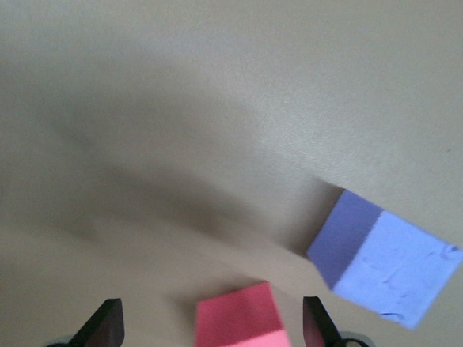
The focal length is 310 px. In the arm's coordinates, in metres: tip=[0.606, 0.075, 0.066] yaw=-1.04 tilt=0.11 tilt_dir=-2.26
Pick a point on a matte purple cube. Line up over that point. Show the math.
Matte purple cube: at (386, 265)
Spot straight below the gripper: (214, 248)
Gap right in the picture: about 0.103 m
Gap up in the picture: about 0.010 m (measured in the arm's xy plane; from this camera angle, the point appears below the landing spot)
Picture right, in the arm's axes = (cos(yaw), sin(yaw)) = (cos(-1.04), sin(-1.04)) = (0.506, -0.862)
Picture up, in the arm's axes = (-sin(yaw), cos(yaw)) = (0.862, 0.506)
Move = gap right * picture right + gap up * picture up = 0.103 * (0.506, -0.862) + 0.010 * (0.862, 0.506) = (0.061, -0.084) m
Target = tip + move = (0.606, 0.075) + (0.061, -0.084) = (0.667, -0.009) m
Length of the move = sqrt(0.061^2 + (-0.084)^2) = 0.104 m
Lined up before moving (within 0.02 m)? 0.104 >= 0.02, so no
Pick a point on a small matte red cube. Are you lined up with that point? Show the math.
Small matte red cube: at (244, 336)
Spot straight below the gripper: (214, 248)
Gap right in the picture: about 0.018 m
Gap up in the picture: about -0.040 m
Picture right, in the arm's axes = (cos(yaw), sin(yaw)) = (cos(-1.04), sin(-1.04)) = (0.506, -0.862)
Picture up, in the arm's axes = (-sin(yaw), cos(yaw)) = (0.862, 0.506)
Move = gap right * picture right + gap up * picture up = 0.018 * (0.506, -0.862) + (-0.040) * (0.862, 0.506) = (-0.025, -0.036) m
Target = tip + move = (0.606, 0.075) + (-0.025, -0.036) = (0.581, 0.039) m
Length of the move = sqrt((-0.025)^2 + (-0.036)^2) = 0.044 m
Lined up (within 0.02 m)? 0.044 >= 0.02, so no
